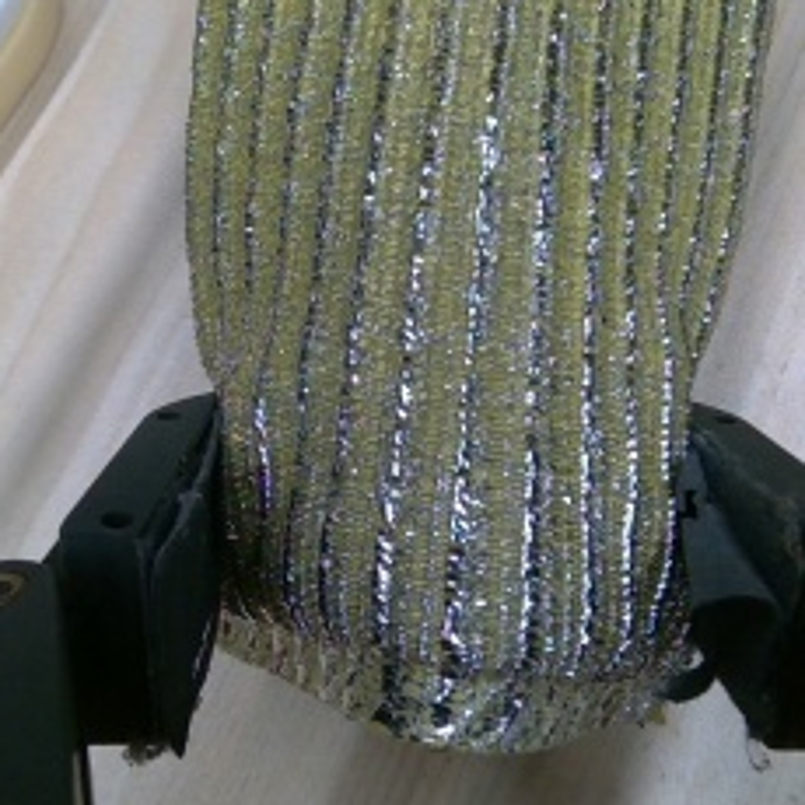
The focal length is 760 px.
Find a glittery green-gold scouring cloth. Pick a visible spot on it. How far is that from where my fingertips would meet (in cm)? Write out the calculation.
Where the fingertips would meet: at (436, 463), depth ≈ 11.4 cm
Glittery green-gold scouring cloth: at (470, 148), depth ≈ 7.1 cm
Ahead = object depth - fingertip depth = 7.1 - 11.4 = -4.3 cm
Right of the fingertips ≈ 0.0 cm
Down from the fingertips ≈ -3.2 cm
Total distance = √(ahead² + right² + down²) = √((-4.3)² + 0.0² + (-3.2)²) = 5.4 cm
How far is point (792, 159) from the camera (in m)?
0.139
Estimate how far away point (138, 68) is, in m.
0.157
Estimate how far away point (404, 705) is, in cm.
7.9
